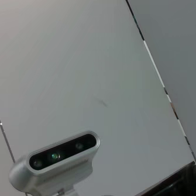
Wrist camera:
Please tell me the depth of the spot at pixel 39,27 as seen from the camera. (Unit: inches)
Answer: 36.4 inches
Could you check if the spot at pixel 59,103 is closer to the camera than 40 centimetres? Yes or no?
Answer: no
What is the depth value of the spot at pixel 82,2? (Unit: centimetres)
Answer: 96.2 centimetres
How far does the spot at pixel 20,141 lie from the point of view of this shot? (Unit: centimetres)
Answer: 86.0 centimetres
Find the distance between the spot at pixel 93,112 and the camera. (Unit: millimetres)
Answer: 904 millimetres
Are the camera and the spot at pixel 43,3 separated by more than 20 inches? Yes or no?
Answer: yes
